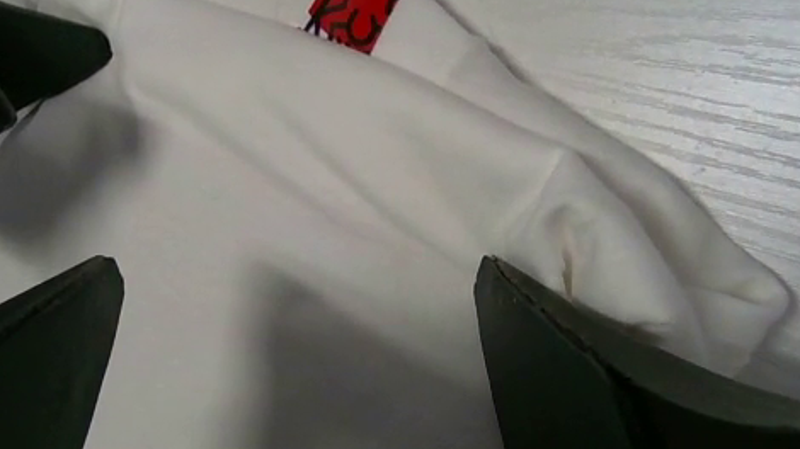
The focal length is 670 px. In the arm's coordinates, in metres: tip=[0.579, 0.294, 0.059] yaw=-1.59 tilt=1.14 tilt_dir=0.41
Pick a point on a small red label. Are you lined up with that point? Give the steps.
Small red label: pixel (351, 9)
Where the gripper would land if lowered vertically: (379, 271)
Error right in the image ≈ -0.003 m
Error up in the image ≈ 0.067 m
Image right, in the arm's axes = (cos(yaw), sin(yaw)) = (cos(-1.59), sin(-1.59)) = (-0.019, -1.000)
Image up, in the arm's axes = (-sin(yaw), cos(yaw)) = (1.000, -0.019)
Move = error right * image right + error up * image up = -0.003 * (-0.019, -1.000) + 0.067 * (1.000, -0.019) = (0.067, 0.002) m
Goal = tip + move = (0.579, 0.294) + (0.067, 0.002) = (0.646, 0.296) m
Length of the move = sqrt(0.067^2 + 0.002^2) = 0.067 m
Lined up (within 0.02 m)? 0.067 >= 0.02, so no
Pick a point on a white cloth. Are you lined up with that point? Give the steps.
White cloth: pixel (298, 198)
Where the gripper would land if lowered vertically: (379, 271)
Error right in the image ≈ -0.029 m
Error up in the image ≈ 0.019 m
Image right, in the arm's axes = (cos(yaw), sin(yaw)) = (cos(-1.59), sin(-1.59)) = (-0.019, -1.000)
Image up, in the arm's axes = (-sin(yaw), cos(yaw)) = (1.000, -0.019)
Move = error right * image right + error up * image up = -0.029 * (-0.019, -1.000) + 0.019 * (1.000, -0.019) = (0.020, 0.029) m
Goal = tip + move = (0.579, 0.294) + (0.020, 0.029) = (0.599, 0.323) m
Length of the move = sqrt(0.020^2 + 0.029^2) = 0.035 m
Lined up (within 0.02 m)? 0.035 >= 0.02, so no
